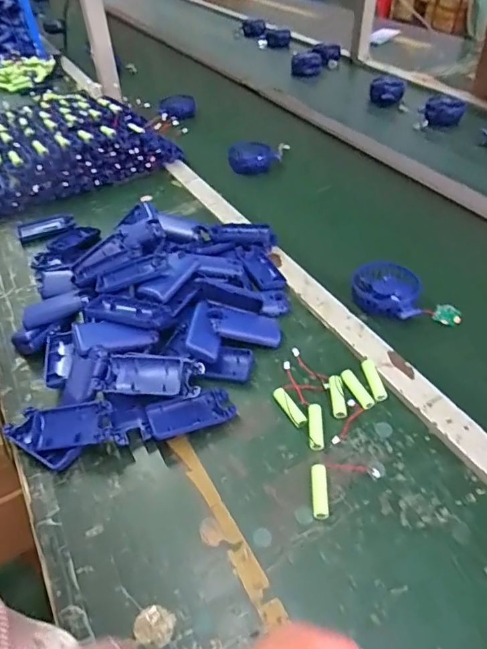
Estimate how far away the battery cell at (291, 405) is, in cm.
52.9
